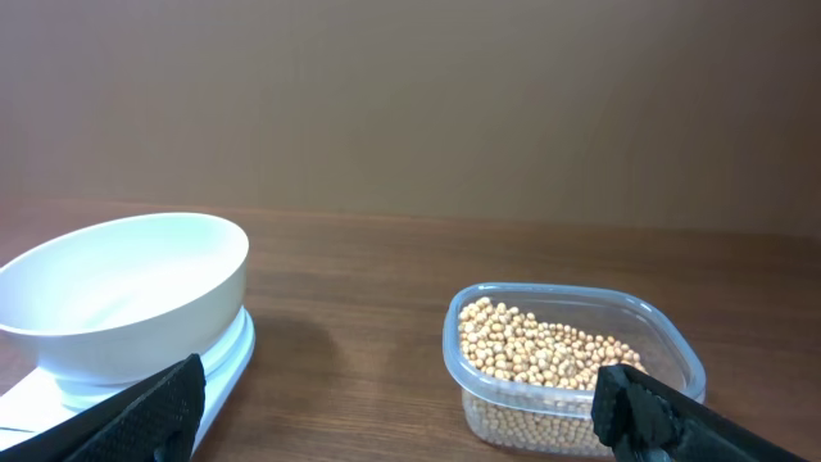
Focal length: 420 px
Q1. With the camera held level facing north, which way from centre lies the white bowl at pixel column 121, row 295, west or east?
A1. west

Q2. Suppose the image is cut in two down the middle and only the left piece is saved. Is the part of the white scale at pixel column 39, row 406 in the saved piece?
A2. yes

